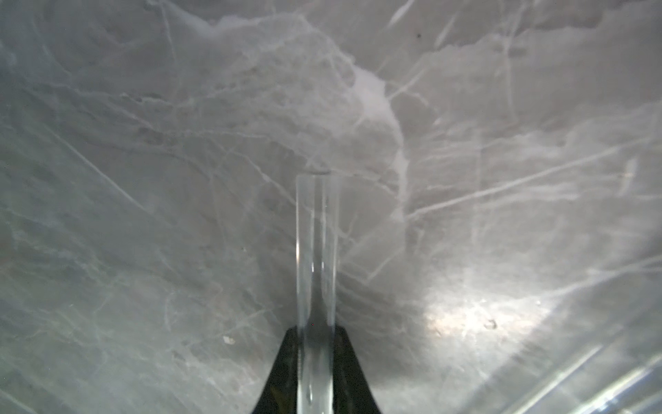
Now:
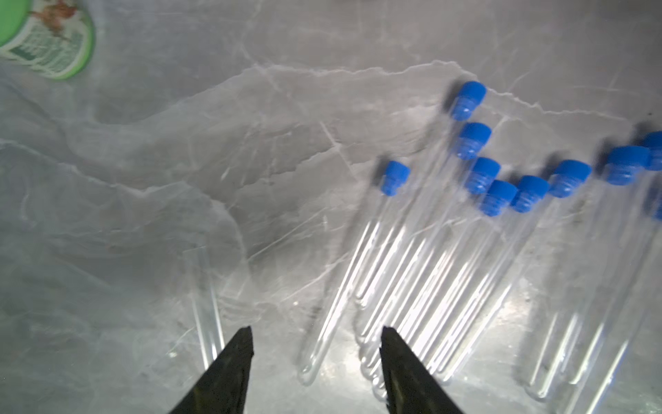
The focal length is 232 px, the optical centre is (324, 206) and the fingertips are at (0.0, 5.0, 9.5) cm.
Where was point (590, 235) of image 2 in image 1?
out of view
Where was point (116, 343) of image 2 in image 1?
[139, 295]
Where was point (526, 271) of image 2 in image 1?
out of view
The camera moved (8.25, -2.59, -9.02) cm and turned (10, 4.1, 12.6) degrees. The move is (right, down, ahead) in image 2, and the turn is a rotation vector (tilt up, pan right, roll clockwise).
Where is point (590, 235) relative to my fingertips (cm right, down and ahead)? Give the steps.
In image 1: out of view, so can't triangulate
Depth ≈ 15.0 cm
Right of the camera ≈ 17.3 cm
Down from the camera ≈ 1.7 cm
Offset = (right, down, depth) - fingertips = (17.3, 1.7, 15.0) - (0.0, 5.0, 9.5) = (17.3, -3.3, 5.5) cm
Would the fingertips close on that exact spot? no
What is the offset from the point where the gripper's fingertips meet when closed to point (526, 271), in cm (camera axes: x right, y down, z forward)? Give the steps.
In image 1: out of view, so can't triangulate
Depth ≈ 15.4 cm
Right of the camera ≈ 13.5 cm
Down from the camera ≈ 4.0 cm
Offset = (right, down, depth) - fingertips = (13.5, 4.0, 15.4) - (0.0, 5.0, 9.5) = (13.5, -1.0, 5.9) cm
Would the fingertips close on that exact spot? no
